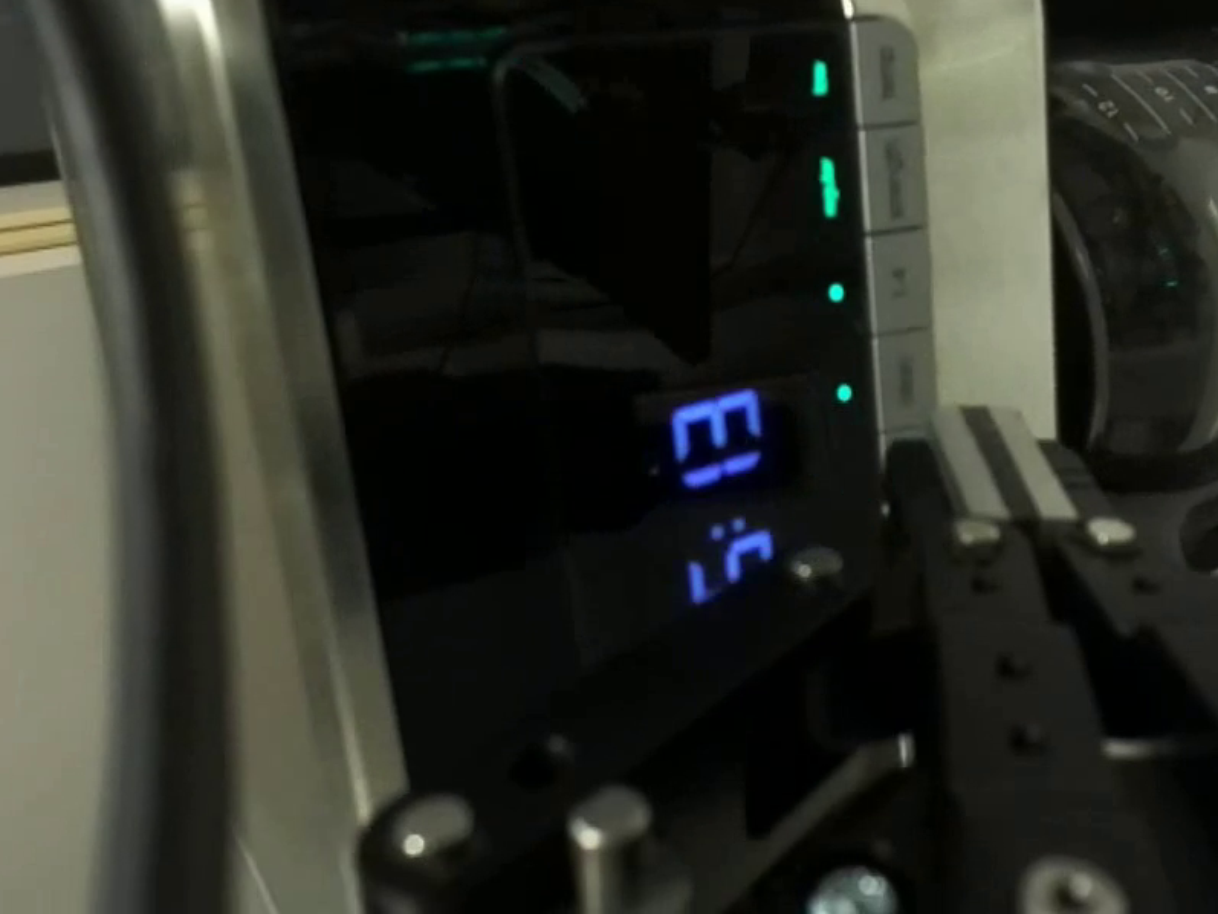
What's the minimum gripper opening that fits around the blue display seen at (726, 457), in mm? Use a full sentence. Width-wise, the blue display seen at (726, 457) comes in at 15 millimeters.
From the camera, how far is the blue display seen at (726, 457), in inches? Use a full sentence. The blue display seen at (726, 457) appears at a camera distance of 7 inches.
